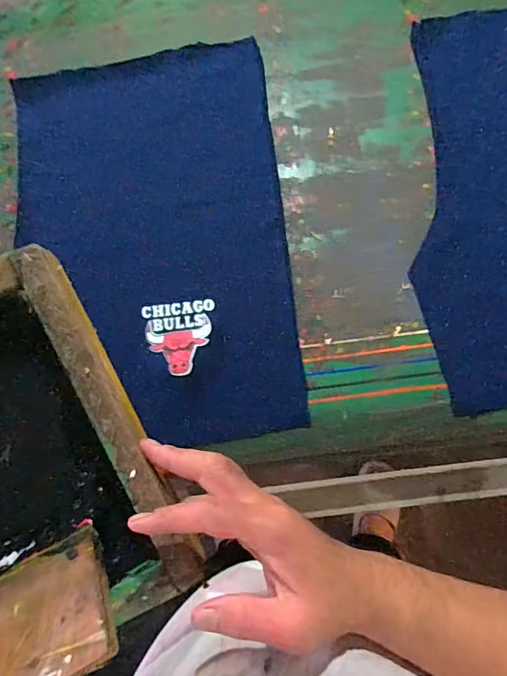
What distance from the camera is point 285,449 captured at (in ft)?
1.634

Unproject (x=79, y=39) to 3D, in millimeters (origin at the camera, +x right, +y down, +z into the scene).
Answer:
(-227, -386, 619)

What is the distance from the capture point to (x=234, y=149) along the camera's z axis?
56.7 cm

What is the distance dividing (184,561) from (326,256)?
361 millimetres

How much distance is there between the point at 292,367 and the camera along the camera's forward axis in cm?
51.0

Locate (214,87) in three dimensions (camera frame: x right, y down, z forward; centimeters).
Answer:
(-4.8, -30.5, 57.8)

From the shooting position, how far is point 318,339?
20.22 inches

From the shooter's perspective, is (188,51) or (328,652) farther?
(188,51)

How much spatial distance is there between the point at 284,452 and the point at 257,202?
29.4cm

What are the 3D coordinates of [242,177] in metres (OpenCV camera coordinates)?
(-0.013, -0.191, 0.560)

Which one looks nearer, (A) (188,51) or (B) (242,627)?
(B) (242,627)

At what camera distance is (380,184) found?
1.805 ft

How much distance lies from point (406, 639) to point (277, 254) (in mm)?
393

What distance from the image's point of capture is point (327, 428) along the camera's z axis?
1.670 ft

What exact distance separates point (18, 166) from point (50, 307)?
34.5cm

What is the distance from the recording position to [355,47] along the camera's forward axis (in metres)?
0.598

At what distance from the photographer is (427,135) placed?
21.98 inches

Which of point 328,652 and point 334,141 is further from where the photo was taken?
point 334,141

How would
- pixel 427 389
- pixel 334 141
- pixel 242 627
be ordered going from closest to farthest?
pixel 242 627
pixel 427 389
pixel 334 141

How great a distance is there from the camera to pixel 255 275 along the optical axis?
1.750 ft

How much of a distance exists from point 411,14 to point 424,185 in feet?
0.762

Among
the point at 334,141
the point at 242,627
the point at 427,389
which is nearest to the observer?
the point at 242,627

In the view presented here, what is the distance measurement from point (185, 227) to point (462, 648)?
18.79 inches
